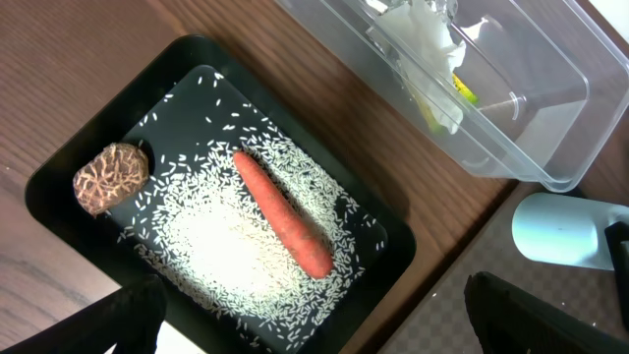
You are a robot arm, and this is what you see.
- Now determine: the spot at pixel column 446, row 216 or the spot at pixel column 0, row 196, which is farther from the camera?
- the spot at pixel column 446, row 216
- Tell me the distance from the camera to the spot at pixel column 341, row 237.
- 31.3 cm
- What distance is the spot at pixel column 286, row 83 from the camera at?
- 30.7 cm
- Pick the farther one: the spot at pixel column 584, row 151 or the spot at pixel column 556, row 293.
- the spot at pixel column 556, row 293
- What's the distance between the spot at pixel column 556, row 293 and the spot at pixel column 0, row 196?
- 55.5 cm
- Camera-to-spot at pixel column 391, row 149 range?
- 32.7 cm
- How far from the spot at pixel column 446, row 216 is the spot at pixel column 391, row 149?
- 9.4 cm
